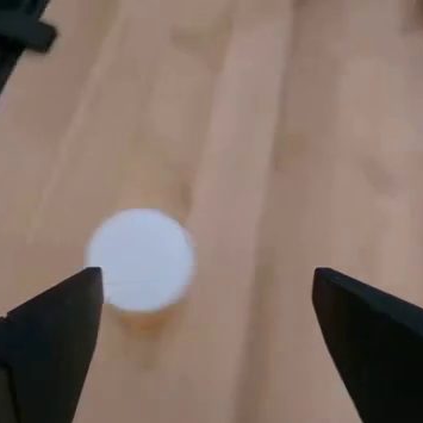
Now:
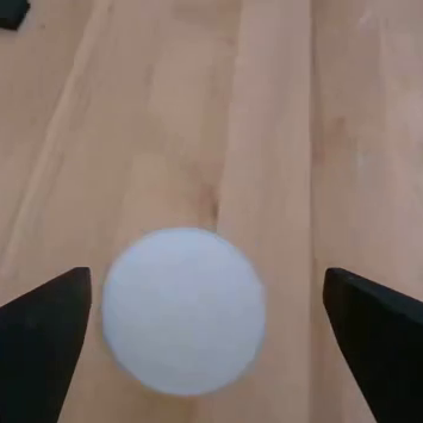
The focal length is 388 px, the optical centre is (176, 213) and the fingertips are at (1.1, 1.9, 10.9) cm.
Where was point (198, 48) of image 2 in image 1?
[189, 71]
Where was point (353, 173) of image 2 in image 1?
[304, 175]
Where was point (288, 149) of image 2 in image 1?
[253, 155]
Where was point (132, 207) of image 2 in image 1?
[125, 198]
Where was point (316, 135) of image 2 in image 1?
[277, 144]
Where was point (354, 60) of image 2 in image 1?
[319, 84]
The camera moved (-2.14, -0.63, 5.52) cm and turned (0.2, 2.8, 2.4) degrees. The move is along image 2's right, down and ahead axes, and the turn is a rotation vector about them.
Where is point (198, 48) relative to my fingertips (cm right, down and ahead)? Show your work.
Match in image 1: (189, 71)
Lens distortion: small
With the camera's turn undone = (189, 71) rotated by (-0.2, -2.8, -2.4) degrees = (164, 73)
Shift in x = 164 - 198 = -34 px
Pixels from centre = 164 - 176 = -12 px
Depth = (focal length * move right - pixels from centre * move ahead) / shift = (388 * (-2.14) - (-12) * 5.52) / (-34) = (-830.32 - (-66.24)) / (-34) = -764.08 / (-34) = 22.5 cm
Right of the camera = (x - centre x) * depth / focal length = (198 - 176) * 22.5 / 388 = 1.3 cm
Down from the camera = (y - centre y) * depth / focal length = (48 - 213) * 22.5 / 388 = -9.6 cm
From the fingertips = (right, down, depth) - fingertips = (1.3, -9.6, 22.5) - (1.1, 1.9, 10.9) = (0.2, -11.5, 11.6) cm
Between the fingers? no
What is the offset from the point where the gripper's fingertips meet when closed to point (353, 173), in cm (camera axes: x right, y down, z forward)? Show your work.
Match in image 1: (304, 175)
Lens distortion: small
With the camera's turn undone = (304, 175) rotated by (-0.2, -2.8, -2.4) degrees = (282, 172)
Shift in x = 282 - 353 = -71 px
Pixels from centre = 282 - 176 = 106 px
Depth = (focal length * move right - pixels from centre * move ahead) / shift = (388 * (-2.14) - 106 * 5.52) / (-71) = (-830.32 - 585.12) / (-71) = -1415.44 / (-71) = 19.9 cm
Right of the camera = (x - centre x) * depth / focal length = (353 - 176) * 19.9 / 388 = 9.1 cm
Down from the camera = (y - centre y) * depth / focal length = (173 - 213) * 19.9 / 388 = -2.1 cm
From the fingertips = (right, down, depth) - fingertips = (9.1, -2.1, 19.9) - (1.1, 1.9, 10.9) = (8.0, -4.0, 9.0) cm
Between the fingers? no
